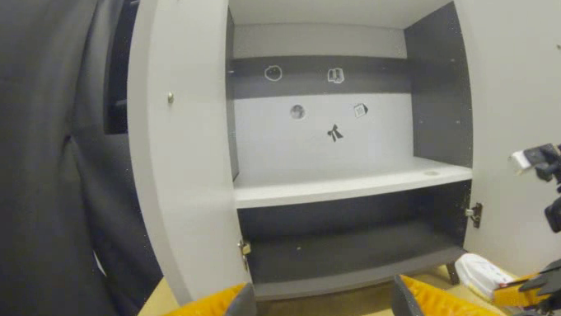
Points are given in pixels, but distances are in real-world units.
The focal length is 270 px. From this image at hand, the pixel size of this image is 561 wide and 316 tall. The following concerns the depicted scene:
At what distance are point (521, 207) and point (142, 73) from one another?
53.8 centimetres

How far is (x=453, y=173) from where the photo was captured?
428 mm

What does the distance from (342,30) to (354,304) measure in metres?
0.765

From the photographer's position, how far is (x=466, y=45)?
1.286 feet

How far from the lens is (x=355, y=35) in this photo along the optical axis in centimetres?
60.8

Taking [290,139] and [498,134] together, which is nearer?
[498,134]

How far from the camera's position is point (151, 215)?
0.164m

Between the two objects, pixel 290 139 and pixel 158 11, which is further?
pixel 290 139

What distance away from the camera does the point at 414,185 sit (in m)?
0.414

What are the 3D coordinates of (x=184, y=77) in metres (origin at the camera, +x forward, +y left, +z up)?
(0.211, 0.087, 0.079)

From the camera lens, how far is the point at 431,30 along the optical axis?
49.7 centimetres

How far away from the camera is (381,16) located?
21.66 inches

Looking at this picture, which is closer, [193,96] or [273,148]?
[193,96]

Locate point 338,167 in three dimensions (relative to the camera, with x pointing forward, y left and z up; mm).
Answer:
(666, -150, -27)

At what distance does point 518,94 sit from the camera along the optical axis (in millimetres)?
288

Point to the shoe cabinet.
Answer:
[332,182]

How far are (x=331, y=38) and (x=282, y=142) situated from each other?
0.333 metres

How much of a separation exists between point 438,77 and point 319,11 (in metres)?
0.342
